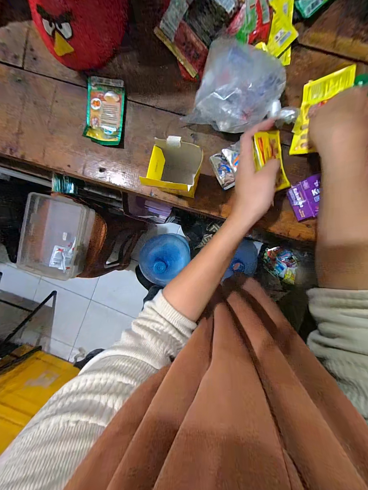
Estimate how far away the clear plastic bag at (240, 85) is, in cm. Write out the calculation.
Opposite edges: (255, 46), (220, 132)
Physical size: about 13.5 cm
Size in pixels = sqrt((255 - 220)^2 + (132 - 46)^2) = 93 px
Focal length: about 170 px
Depth = focal length * physical size / size in pixels = 170 * 13.5 / 93 = 24.7 cm
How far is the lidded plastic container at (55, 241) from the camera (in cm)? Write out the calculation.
Opposite edges: (62, 195), (44, 276)
Physical size: about 30.9 cm
Size in pixels = sqrt((62 - 44)^2 + (276 - 195)^2) = 83 px
Depth = focal length * physical size / size in pixels = 170 * 30.9 / 83 = 63.3 cm
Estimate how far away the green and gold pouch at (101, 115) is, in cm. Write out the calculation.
Opposite edges: (107, 78), (102, 145)
Physical size: about 11.3 cm
Size in pixels = sqrt((107 - 102)^2 + (145 - 78)^2) = 67 px
Depth = focal length * physical size / size in pixels = 170 * 11.3 / 67 = 28.7 cm
